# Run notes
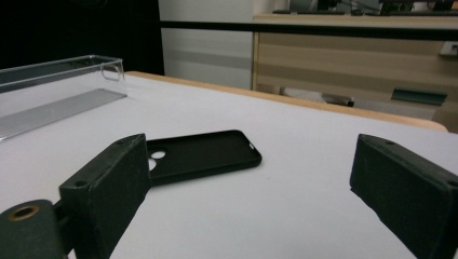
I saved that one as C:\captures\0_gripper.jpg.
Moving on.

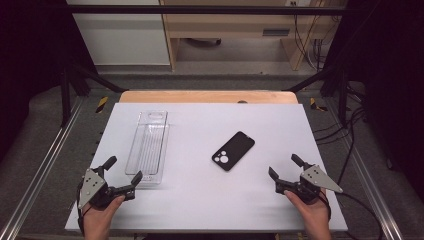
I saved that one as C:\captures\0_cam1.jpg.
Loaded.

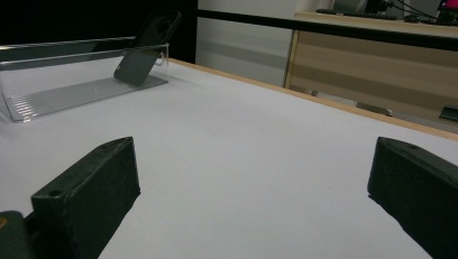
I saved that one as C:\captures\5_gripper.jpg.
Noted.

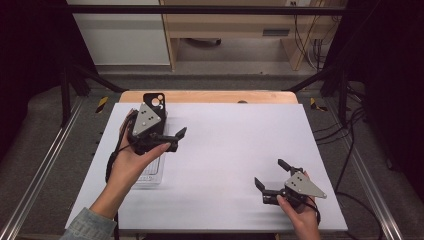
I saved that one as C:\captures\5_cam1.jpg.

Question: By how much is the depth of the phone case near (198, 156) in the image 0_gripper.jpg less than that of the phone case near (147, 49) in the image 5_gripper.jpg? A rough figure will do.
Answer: 13 centimetres

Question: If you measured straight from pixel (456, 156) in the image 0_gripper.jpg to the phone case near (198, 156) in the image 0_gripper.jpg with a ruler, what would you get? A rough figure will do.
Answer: about 31 centimetres

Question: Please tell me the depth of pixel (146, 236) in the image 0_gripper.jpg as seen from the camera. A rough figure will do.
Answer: about 18 centimetres

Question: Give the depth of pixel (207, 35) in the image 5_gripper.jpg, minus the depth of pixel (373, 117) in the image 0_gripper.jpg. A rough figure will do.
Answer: 133 centimetres

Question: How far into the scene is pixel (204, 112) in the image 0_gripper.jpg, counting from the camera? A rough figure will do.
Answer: about 41 centimetres

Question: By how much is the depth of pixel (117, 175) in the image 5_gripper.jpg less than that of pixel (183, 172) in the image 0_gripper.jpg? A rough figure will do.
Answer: 17 centimetres

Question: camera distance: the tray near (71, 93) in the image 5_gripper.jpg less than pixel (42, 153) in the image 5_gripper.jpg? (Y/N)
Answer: N

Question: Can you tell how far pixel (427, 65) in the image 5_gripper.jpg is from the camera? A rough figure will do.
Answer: about 112 centimetres

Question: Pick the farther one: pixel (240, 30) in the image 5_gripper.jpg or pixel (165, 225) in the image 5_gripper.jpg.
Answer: pixel (240, 30) in the image 5_gripper.jpg

